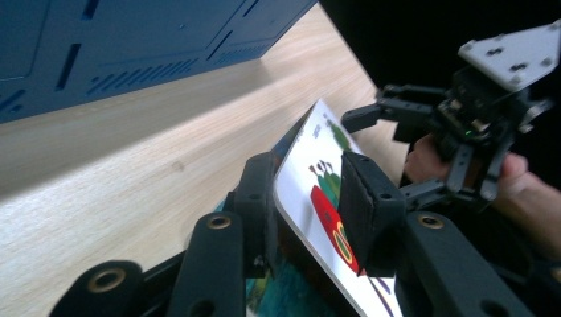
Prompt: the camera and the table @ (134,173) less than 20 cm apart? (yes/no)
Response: yes

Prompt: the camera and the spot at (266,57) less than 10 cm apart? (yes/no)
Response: no

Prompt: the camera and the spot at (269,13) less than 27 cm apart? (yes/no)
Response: yes

